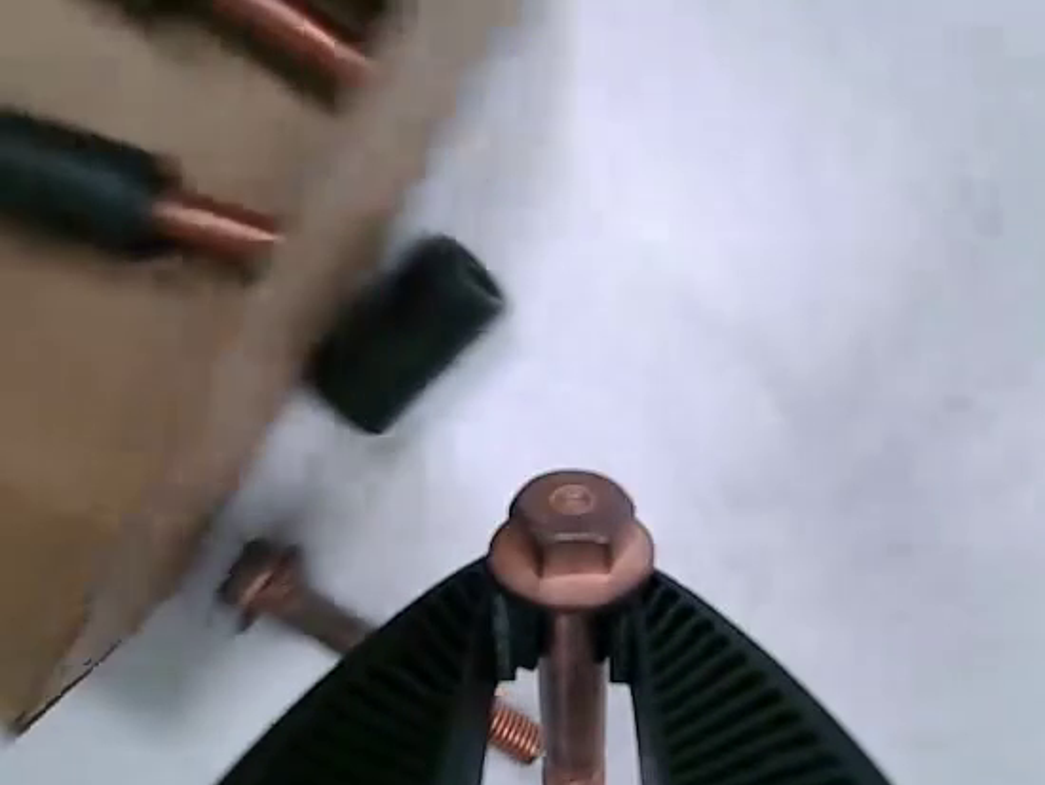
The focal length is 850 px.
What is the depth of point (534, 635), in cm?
11.8
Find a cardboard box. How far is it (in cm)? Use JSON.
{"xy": [114, 375], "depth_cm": 17.4}
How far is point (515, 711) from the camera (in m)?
0.191
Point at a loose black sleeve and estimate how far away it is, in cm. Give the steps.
Position in the image: (407, 331)
Edges: (328, 406), (476, 258)
Span in the image = sqrt((476 - 328)^2 + (406 - 258)^2) = 209 px
Actual span ≈ 4.0 cm
Distance = focal length * actual span / span in the image = 850 * 4.0 / 209 = 16.3 cm
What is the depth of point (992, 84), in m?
0.146
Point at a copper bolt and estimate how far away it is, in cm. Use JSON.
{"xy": [569, 643], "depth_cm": 11.6}
